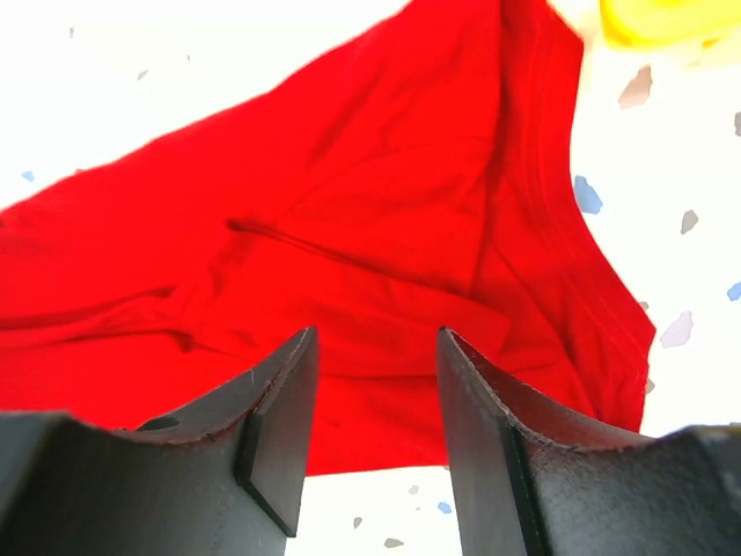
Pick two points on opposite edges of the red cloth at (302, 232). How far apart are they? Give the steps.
Real size: about 22.3 cm
Edge pixels: (277, 88), (344, 470)
Apparent size = sqrt((344 - 277)^2 + (470 - 88)^2) = 388 px
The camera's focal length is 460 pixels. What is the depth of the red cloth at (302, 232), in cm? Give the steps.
Depth = focal length * real size / apparent size = 460 * 22.3 / 388 = 26.4 cm
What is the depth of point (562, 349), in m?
0.238
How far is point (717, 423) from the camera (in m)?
0.230
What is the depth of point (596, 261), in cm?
22.8
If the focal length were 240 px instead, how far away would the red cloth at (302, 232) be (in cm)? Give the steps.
Depth = focal length * real size / apparent size = 240 * 22.3 / 388 = 13.8 cm
